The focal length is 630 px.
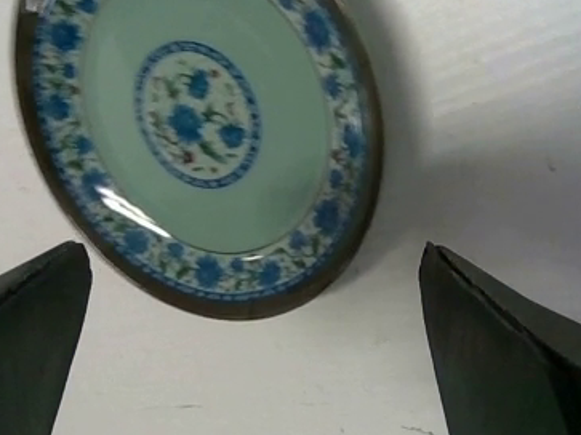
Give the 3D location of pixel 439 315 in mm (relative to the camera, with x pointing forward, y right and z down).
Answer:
(137, 32, 21)

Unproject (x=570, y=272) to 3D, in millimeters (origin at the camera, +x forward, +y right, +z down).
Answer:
(183, 81, 16)

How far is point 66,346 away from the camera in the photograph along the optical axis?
136 millimetres

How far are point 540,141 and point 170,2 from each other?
0.12 meters

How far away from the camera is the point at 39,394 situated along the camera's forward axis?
0.12m

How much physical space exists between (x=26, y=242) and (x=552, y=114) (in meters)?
0.25

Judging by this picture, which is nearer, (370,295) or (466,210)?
(466,210)

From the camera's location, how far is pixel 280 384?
260mm

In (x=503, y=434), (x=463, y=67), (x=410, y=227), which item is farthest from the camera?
(x=410, y=227)

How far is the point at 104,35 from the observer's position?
0.738ft

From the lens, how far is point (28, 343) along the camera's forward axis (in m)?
0.12

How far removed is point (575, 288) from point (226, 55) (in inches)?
5.11

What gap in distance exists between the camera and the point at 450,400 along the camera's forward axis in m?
0.13

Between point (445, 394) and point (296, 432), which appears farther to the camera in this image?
point (296, 432)

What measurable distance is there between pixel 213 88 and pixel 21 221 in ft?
0.47

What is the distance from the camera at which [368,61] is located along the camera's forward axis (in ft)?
0.58

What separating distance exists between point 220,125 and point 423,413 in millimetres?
127

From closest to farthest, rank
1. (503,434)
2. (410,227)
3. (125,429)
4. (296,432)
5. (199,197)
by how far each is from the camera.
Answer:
1. (503,434)
2. (410,227)
3. (199,197)
4. (296,432)
5. (125,429)

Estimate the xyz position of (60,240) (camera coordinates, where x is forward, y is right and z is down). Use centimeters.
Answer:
(29.2, -10.8, 1.1)

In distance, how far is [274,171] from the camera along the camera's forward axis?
21.4 cm

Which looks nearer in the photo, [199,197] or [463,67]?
[463,67]

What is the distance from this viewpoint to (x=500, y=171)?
0.18m

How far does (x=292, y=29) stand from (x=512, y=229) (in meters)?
0.09
